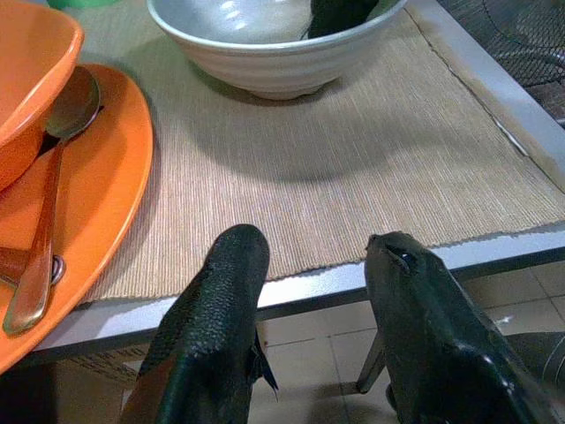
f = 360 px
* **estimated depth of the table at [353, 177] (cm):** 19.2
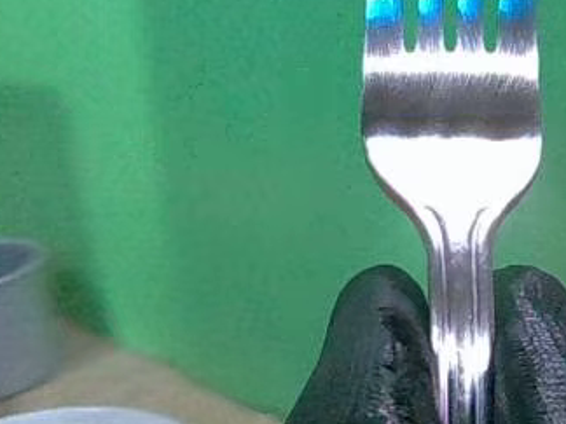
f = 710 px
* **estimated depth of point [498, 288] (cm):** 9.1
